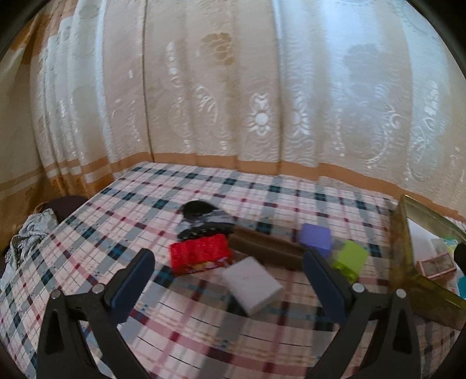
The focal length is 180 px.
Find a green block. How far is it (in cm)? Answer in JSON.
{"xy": [350, 261], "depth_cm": 14.0}
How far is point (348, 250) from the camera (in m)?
0.151
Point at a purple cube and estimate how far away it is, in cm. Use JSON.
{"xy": [313, 236], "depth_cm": 19.0}
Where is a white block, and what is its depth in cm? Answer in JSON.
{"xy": [254, 288], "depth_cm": 13.9}
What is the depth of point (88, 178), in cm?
46.7
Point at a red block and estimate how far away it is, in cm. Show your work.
Location: (204, 253)
Edge pixels: (170, 260), (229, 249)
Span in pixels = sqrt((229 - 170)^2 + (260 - 249)^2) = 60 px
True span: about 6.2 cm
Distance = focal length * true span / span in pixels = 180 * 6.2 / 60 = 18.6 cm
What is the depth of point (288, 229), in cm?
22.6
